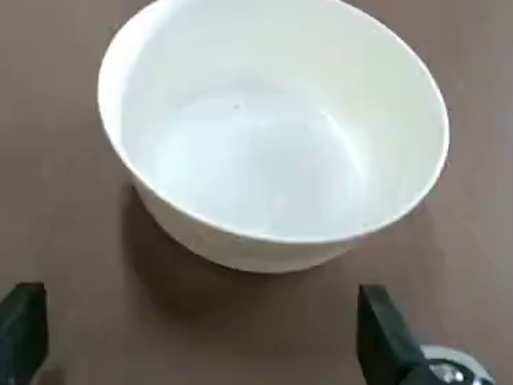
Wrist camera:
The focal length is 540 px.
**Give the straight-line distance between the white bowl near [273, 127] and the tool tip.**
My estimate: 88 mm.

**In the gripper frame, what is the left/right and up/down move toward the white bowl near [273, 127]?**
Move 24 mm to the right and 38 mm up.

